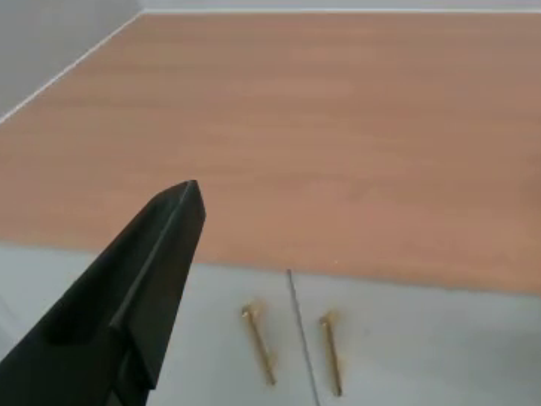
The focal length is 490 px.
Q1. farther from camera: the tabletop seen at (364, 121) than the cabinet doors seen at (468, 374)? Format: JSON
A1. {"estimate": true}

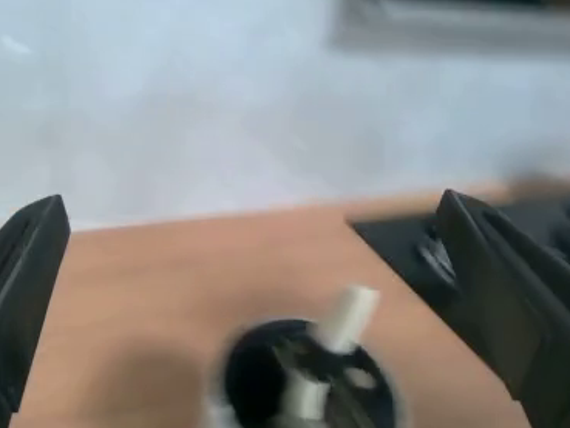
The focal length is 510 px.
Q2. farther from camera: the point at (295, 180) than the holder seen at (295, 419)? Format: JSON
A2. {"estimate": true}

